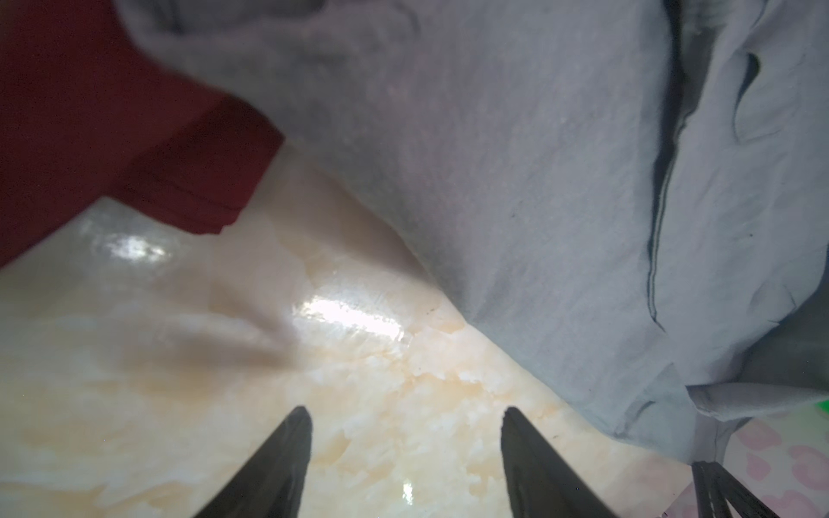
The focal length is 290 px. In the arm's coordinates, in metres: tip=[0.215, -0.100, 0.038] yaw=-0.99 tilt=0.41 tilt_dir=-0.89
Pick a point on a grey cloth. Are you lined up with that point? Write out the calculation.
Grey cloth: pixel (522, 124)
Going straight down, the gripper lands at: (370, 357)
Error right in the picture ≈ 0.047 m
Error up in the picture ≈ 0.084 m
Picture right, in the arm's axes = (cos(yaw), sin(yaw)) = (cos(-0.99), sin(-0.99)) = (0.549, -0.836)
Picture up, in the arm's axes = (-sin(yaw), cos(yaw)) = (0.836, 0.549)
Move = error right * picture right + error up * picture up = 0.047 * (0.549, -0.836) + 0.084 * (0.836, 0.549) = (0.096, 0.007) m
New position = tip + move = (0.215, -0.100) + (0.096, 0.007) = (0.311, -0.093) m
Distance to move = sqrt(0.096^2 + 0.007^2) = 0.096 m
Lined up (within 0.02 m)? 0.096 >= 0.02, so no
